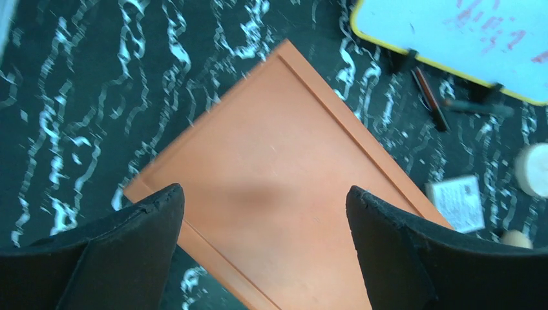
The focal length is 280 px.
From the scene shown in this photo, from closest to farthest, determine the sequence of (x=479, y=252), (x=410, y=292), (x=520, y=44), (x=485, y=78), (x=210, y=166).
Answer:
1. (x=479, y=252)
2. (x=410, y=292)
3. (x=210, y=166)
4. (x=520, y=44)
5. (x=485, y=78)

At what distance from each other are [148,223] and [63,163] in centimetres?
27.3

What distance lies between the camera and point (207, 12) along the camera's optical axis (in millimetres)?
345

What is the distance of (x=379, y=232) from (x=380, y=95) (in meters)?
0.33

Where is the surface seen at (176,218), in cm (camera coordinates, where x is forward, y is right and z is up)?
(13.7, -4.5, -3.0)

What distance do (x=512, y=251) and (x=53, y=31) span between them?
417mm

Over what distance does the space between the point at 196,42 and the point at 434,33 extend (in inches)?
11.92

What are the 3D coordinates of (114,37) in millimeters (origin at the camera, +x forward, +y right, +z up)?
(321, -179, 140)

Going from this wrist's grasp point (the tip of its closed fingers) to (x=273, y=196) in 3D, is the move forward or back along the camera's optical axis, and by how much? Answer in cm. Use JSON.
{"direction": "forward", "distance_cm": 5.9}

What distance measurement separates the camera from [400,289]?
3.58 inches

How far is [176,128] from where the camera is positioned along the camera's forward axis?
1.094ft

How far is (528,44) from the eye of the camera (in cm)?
35.8

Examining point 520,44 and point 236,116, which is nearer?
point 236,116

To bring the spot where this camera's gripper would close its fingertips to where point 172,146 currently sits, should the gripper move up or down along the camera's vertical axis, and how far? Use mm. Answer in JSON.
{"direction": "up", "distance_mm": 25}

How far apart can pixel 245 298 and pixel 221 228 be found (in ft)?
0.17

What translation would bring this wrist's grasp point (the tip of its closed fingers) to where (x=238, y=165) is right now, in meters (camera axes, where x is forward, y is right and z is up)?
(0.054, -0.020, 0.012)

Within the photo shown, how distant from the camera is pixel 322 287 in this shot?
215mm

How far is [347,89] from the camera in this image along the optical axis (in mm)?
384

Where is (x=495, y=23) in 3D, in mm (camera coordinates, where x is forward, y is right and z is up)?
(343, 282, 167)

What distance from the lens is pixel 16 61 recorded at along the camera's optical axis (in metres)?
0.30

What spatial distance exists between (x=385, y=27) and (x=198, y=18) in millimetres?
237

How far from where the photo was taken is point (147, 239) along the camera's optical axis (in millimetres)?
103

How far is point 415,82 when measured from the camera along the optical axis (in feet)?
1.34

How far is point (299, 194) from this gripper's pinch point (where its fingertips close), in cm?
7.0

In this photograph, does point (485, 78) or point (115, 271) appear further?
point (485, 78)

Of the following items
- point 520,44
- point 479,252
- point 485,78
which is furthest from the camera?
point 485,78
